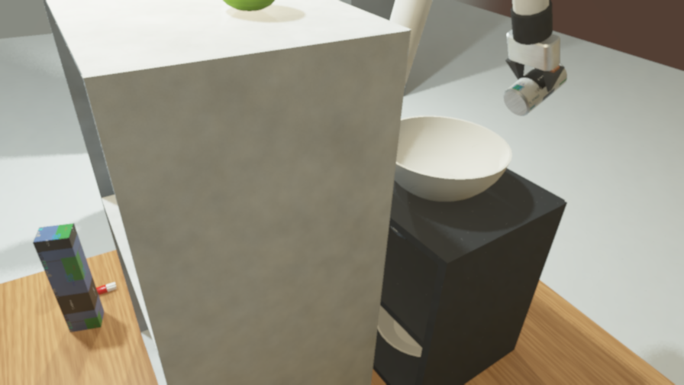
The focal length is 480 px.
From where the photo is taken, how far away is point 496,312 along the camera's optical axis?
659 millimetres

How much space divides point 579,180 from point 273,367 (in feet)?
7.958

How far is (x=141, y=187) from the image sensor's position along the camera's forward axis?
12.83 inches

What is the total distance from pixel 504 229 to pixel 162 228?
38.8 centimetres

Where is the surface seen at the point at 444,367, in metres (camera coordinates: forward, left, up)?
(0.645, -0.138, -0.235)

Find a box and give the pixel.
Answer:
(69, 276)

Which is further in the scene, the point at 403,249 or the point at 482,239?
the point at 403,249

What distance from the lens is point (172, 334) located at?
1.334 ft

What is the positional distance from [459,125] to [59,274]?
0.622m

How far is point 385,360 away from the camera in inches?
29.13

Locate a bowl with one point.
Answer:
(448,157)

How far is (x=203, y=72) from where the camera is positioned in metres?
0.310

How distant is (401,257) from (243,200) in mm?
402

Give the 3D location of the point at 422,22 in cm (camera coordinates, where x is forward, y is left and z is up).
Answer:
(82.5, -13.9, 29.2)

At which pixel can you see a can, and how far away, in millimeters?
(530, 92), 953 millimeters

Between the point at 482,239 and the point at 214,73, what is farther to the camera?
the point at 482,239

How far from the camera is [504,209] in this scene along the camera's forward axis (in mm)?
600

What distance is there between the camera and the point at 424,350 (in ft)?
1.971

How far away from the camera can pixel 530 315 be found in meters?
0.842

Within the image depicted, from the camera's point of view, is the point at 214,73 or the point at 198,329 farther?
the point at 198,329
